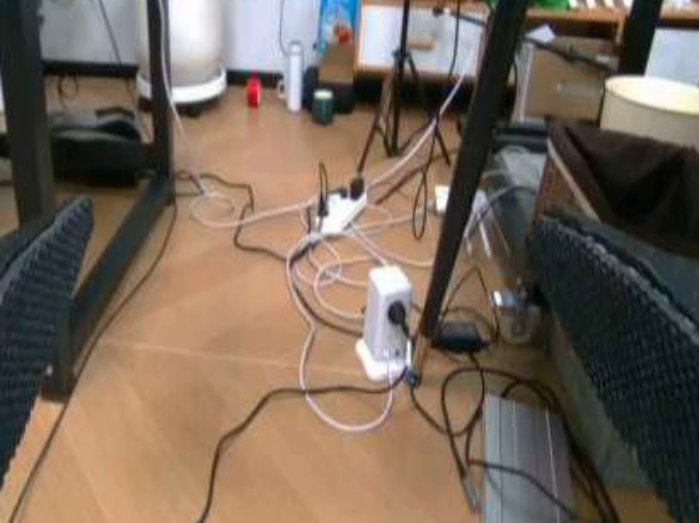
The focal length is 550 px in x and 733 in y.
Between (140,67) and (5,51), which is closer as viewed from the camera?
(5,51)

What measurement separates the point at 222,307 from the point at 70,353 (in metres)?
0.367

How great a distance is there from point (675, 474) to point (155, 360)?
114.9 centimetres

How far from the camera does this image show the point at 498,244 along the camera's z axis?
156.6cm

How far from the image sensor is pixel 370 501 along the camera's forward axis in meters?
0.959

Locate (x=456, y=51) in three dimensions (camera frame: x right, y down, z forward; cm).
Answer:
(41.3, -62.1, 221.2)

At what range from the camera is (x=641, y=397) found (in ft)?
0.330

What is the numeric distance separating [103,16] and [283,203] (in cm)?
133.0

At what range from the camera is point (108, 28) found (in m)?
2.380

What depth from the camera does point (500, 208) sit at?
152.9 centimetres

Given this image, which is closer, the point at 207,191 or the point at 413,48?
the point at 207,191

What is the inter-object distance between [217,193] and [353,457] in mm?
926

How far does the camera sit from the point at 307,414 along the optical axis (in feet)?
3.545

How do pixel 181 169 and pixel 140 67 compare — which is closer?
pixel 181 169

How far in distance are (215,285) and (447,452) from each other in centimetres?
62.6

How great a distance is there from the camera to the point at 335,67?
2296mm

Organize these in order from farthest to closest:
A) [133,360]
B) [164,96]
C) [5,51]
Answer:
1. [164,96]
2. [133,360]
3. [5,51]

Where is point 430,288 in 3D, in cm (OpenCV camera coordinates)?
(15.0, 3.7, 108.9)

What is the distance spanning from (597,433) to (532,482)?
200mm

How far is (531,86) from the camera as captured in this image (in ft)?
6.808

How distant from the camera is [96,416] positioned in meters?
1.006

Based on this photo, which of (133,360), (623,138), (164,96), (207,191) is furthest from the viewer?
(207,191)

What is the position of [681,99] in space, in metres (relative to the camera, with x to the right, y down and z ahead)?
(0.770, -0.289, 1.399)
